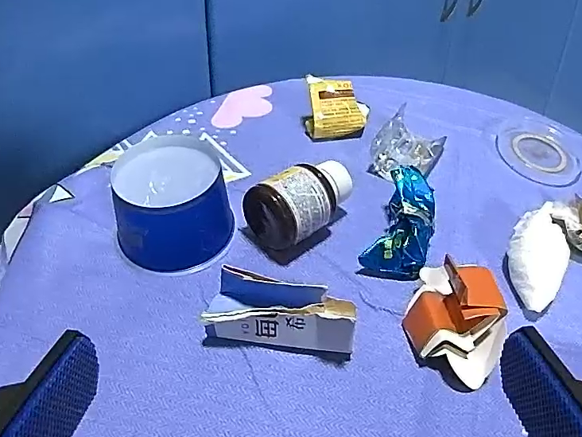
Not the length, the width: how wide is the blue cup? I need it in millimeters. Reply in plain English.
70 mm wide.
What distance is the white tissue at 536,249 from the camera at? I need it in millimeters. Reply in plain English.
It's 295 mm away.
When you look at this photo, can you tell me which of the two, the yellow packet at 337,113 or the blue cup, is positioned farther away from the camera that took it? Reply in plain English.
The yellow packet lies farther out.
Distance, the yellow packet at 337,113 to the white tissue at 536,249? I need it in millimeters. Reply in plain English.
The distance is about 193 mm.
